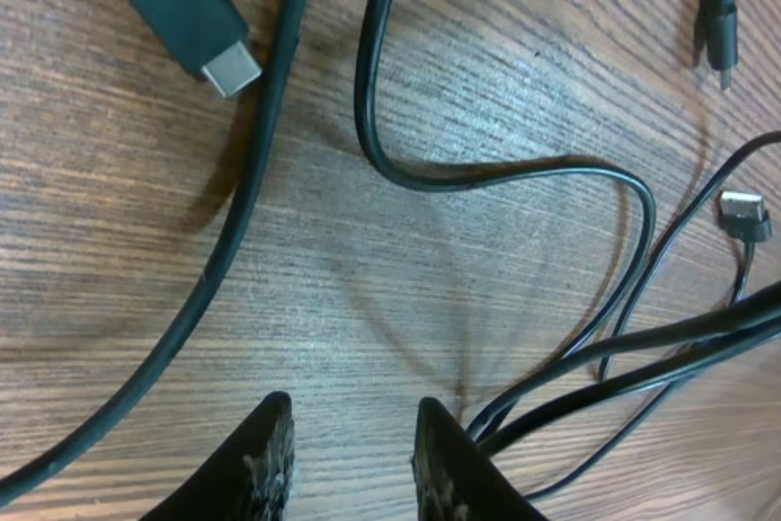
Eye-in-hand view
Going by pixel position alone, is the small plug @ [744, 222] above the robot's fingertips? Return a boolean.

True.

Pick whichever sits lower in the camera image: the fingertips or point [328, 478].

Point [328, 478] is lower in the camera image.

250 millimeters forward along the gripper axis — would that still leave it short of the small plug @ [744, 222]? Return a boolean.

false

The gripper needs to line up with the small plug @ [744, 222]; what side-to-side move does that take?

Laterally, the small plug @ [744, 222] lies away from the gripper tips by 147 millimeters to the right.

